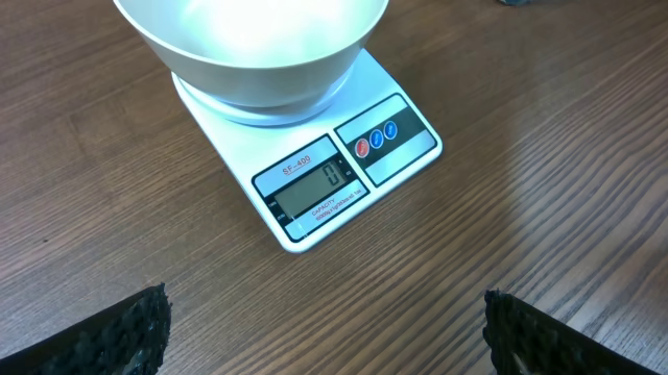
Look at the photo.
the white bowl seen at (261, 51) depth from viewpoint: 25.8 centimetres
the scale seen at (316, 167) depth from viewpoint: 24.6 centimetres
the display depth from viewpoint: 24.0 centimetres
